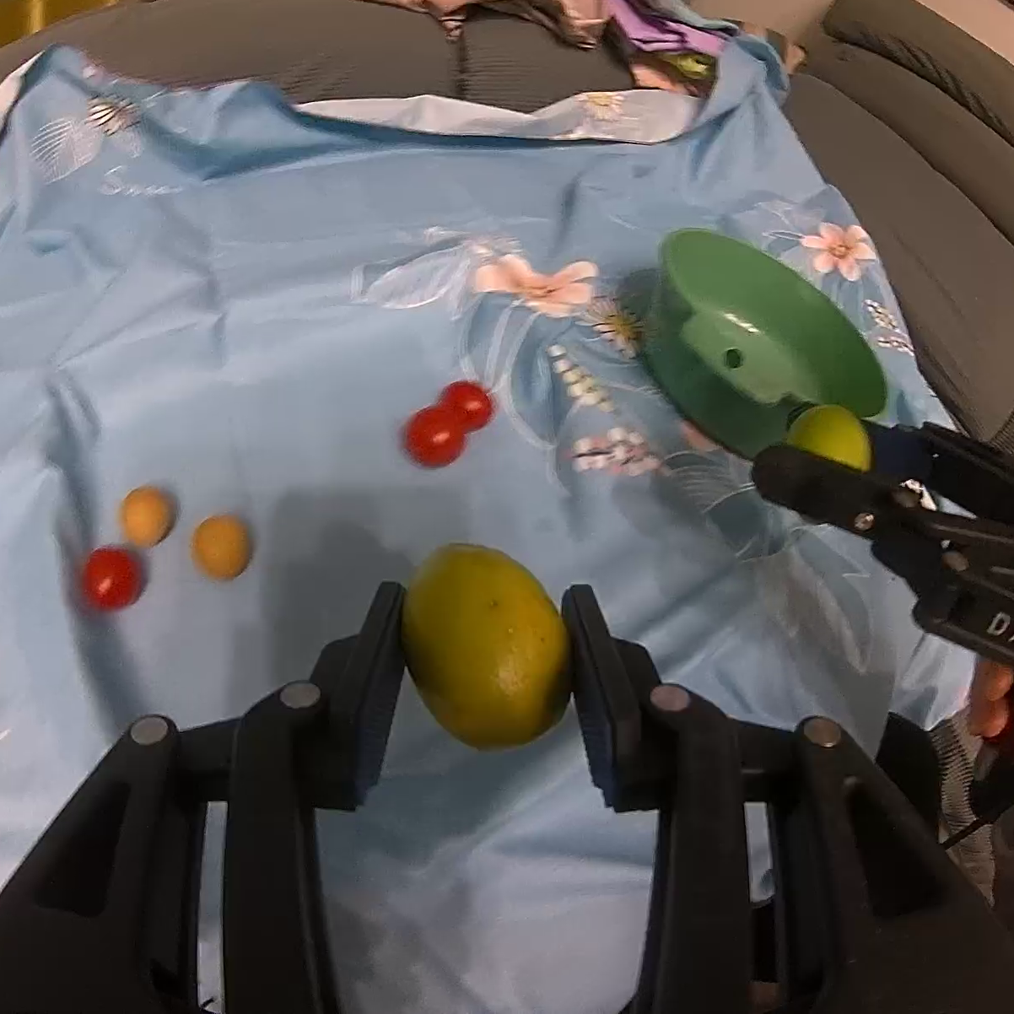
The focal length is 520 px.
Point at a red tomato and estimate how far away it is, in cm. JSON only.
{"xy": [436, 433], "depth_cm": 24.7}
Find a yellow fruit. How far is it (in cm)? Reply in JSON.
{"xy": [482, 631], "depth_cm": 9.1}
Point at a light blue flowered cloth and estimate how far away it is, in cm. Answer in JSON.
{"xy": [211, 296], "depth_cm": 26.2}
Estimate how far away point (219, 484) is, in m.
0.227
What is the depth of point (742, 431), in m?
0.295
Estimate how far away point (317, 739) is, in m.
0.069
